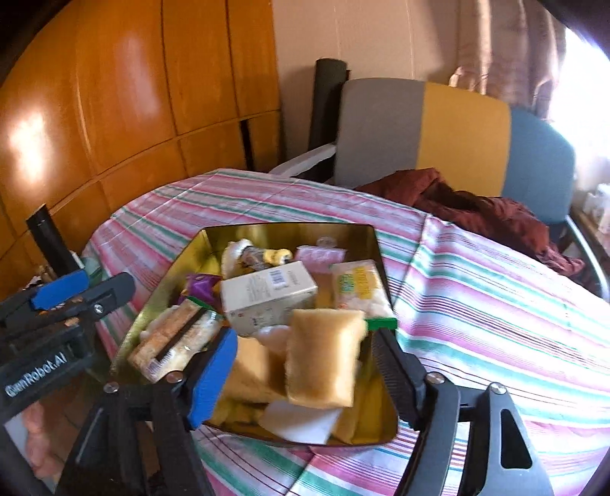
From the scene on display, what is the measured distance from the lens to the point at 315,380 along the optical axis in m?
0.13

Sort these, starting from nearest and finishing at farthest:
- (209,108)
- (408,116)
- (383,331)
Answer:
1. (383,331)
2. (408,116)
3. (209,108)

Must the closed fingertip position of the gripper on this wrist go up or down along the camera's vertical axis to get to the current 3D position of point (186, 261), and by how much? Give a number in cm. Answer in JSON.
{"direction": "up", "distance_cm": 4.5}

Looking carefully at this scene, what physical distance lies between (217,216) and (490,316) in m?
0.54

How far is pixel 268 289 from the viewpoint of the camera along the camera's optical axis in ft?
0.78

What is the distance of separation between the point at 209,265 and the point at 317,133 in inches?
38.15

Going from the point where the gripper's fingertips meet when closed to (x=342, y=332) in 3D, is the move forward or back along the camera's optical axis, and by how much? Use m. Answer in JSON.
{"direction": "forward", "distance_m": 0.023}

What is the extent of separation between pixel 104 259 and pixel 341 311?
56.0 centimetres

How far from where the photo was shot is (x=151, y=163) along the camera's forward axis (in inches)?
28.18

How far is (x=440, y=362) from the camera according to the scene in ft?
0.68

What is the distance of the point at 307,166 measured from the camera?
83.3 centimetres

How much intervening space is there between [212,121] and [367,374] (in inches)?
45.00

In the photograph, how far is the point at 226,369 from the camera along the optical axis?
0.09 m

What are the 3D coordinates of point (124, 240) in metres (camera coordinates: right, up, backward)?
(-0.458, 0.069, -0.469)

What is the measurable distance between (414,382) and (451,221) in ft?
1.67

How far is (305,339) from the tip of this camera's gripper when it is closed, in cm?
2.9

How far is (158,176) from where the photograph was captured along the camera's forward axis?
766 mm

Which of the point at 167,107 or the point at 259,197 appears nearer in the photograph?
the point at 259,197

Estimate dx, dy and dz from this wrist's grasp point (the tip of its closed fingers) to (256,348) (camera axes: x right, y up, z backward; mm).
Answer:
(-35, -22, -30)

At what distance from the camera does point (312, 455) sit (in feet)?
0.50

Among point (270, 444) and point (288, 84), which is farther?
point (288, 84)

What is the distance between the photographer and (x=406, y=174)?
55.1 centimetres

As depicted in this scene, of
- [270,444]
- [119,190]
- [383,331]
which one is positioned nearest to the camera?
[383,331]

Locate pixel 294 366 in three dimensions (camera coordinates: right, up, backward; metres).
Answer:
(-0.006, -0.065, -0.144)

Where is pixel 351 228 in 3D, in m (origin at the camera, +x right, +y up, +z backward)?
(0.067, 0.055, -0.325)

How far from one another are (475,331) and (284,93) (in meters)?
1.53

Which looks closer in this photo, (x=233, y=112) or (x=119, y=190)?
(x=119, y=190)
